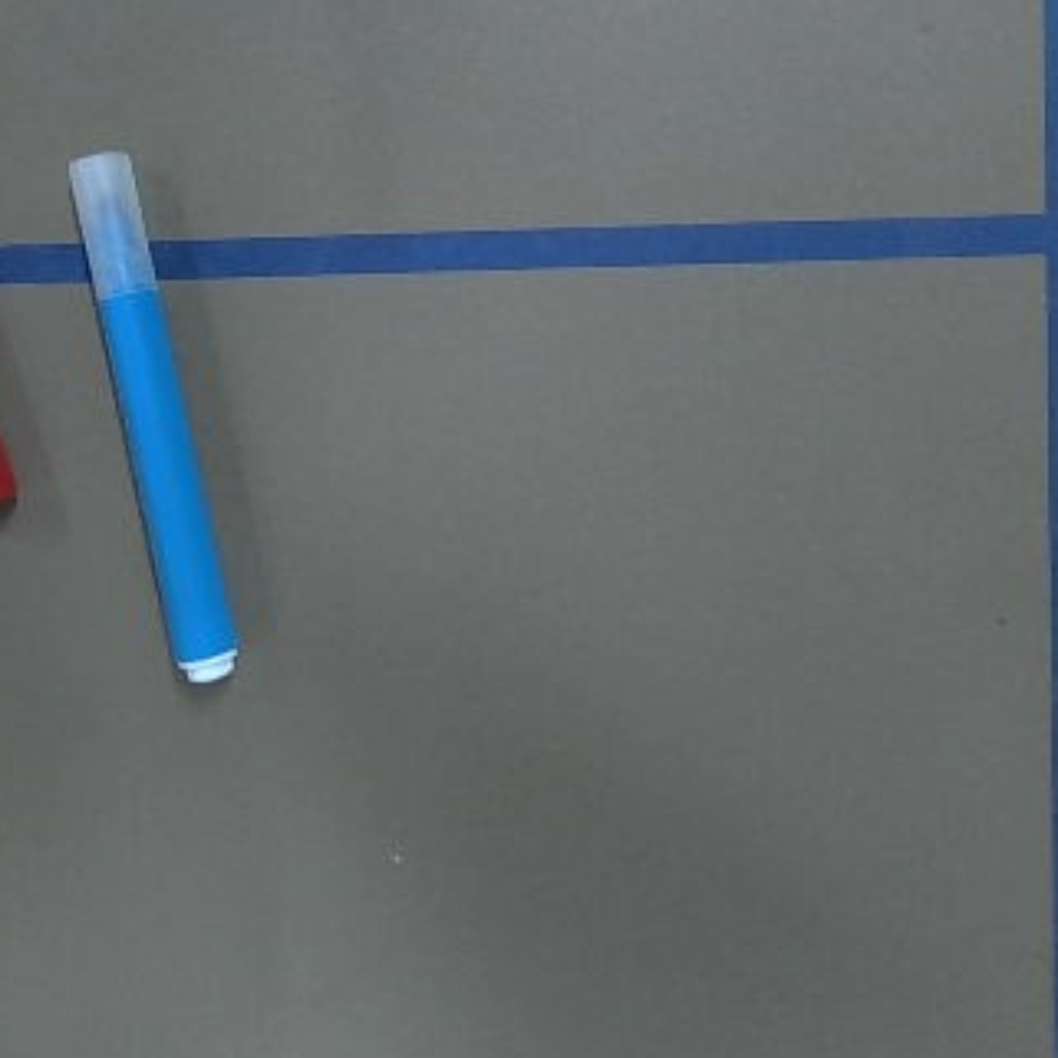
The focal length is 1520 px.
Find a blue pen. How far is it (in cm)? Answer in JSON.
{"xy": [107, 202], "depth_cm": 37.7}
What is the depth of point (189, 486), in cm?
37.8
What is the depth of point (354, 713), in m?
0.387
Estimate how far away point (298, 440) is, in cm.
38.7
